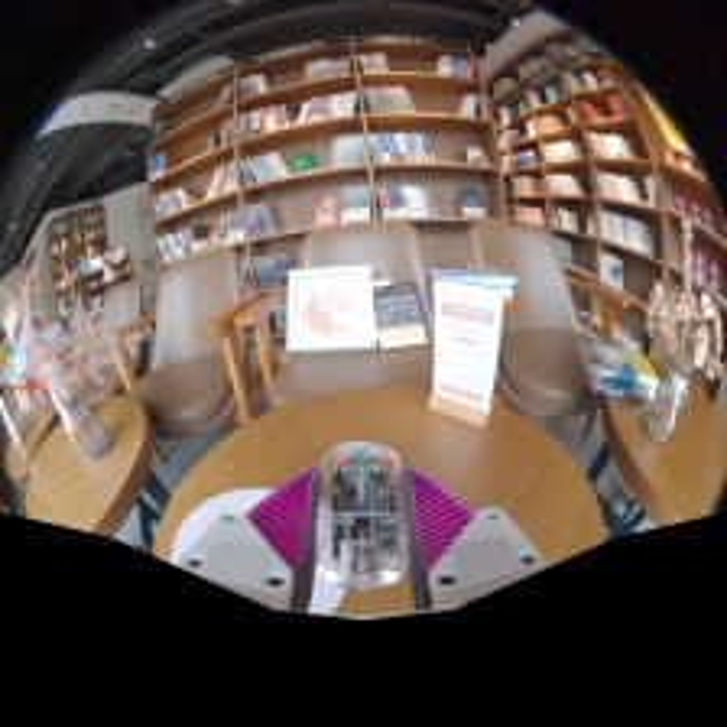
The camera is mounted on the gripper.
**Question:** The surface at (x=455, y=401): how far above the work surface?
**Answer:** 2.1 cm

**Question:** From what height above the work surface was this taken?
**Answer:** 31.1 cm

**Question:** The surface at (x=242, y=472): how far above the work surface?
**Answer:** 0.0 cm

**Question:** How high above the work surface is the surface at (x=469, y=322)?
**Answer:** 16.4 cm

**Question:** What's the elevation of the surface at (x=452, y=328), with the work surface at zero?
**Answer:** 15.0 cm

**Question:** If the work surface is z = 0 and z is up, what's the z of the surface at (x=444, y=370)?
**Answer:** 7.2 cm

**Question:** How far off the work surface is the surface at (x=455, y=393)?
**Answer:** 3.6 cm

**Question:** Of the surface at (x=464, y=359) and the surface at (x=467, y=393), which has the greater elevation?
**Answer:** the surface at (x=464, y=359)

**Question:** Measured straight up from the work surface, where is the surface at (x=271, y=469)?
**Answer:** 0.0 cm

